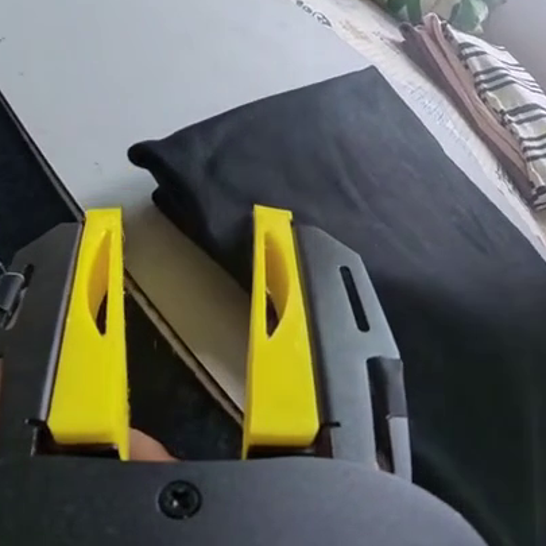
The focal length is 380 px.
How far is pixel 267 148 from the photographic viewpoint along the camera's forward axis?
0.938 feet

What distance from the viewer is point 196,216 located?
229mm

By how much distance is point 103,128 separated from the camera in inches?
10.33

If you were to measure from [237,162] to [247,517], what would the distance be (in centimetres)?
24.3

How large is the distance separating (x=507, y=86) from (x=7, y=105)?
1051 mm

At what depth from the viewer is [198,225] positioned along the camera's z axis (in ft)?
0.75

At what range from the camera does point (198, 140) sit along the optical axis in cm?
24.7

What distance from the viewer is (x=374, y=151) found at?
1.233 feet

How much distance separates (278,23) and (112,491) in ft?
2.15

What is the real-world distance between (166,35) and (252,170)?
24.9 cm

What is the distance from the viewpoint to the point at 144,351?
0.21 metres

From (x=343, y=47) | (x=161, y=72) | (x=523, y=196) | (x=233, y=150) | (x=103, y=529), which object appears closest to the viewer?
(x=103, y=529)

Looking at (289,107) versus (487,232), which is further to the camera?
(487,232)

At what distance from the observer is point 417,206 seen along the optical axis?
37.9 centimetres

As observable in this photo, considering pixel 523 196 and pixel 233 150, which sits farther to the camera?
pixel 523 196

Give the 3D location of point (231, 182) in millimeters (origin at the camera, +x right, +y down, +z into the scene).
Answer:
(-28, -62, 253)

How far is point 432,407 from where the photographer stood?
271 mm

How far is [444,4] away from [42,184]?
140.5 centimetres

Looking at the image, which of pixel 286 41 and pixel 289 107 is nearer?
pixel 289 107

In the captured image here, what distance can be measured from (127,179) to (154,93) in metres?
0.12

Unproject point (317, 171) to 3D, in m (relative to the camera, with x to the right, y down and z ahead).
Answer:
(0.039, -0.083, 0.309)

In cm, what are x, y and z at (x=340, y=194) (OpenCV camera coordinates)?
(5.8, -6.4, 31.4)

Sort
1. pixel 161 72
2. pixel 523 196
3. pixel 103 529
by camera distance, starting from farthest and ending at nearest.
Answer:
pixel 523 196
pixel 161 72
pixel 103 529
